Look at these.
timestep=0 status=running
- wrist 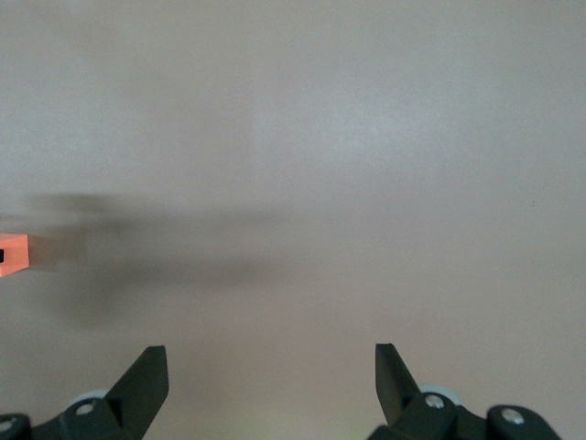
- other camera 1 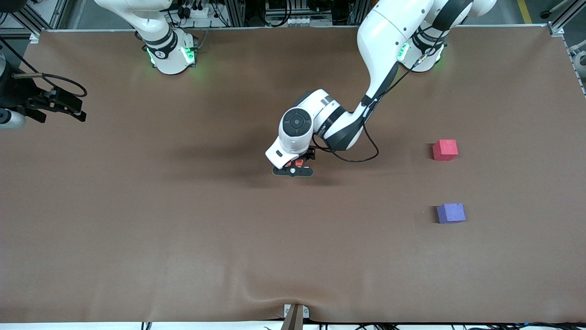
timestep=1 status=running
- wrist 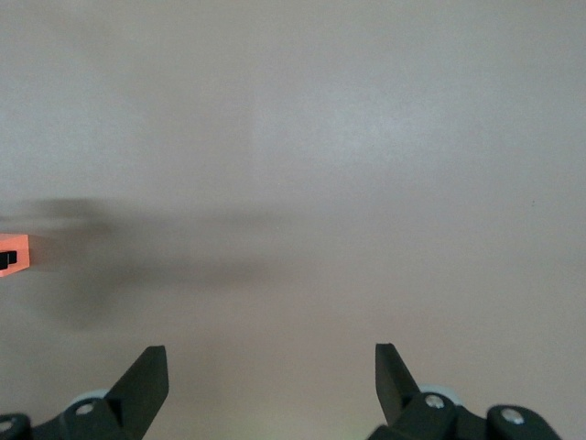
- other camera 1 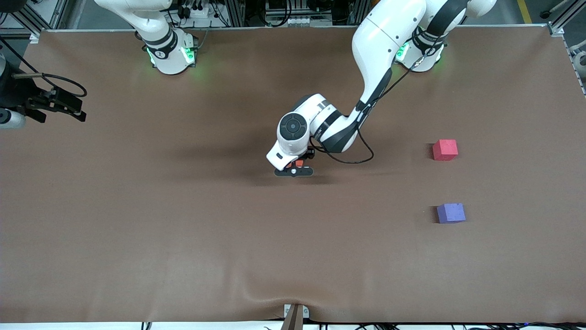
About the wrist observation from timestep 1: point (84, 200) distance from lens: 619 millimetres
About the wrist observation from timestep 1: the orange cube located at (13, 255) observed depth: 604 millimetres
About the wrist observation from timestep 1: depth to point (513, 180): 591 millimetres
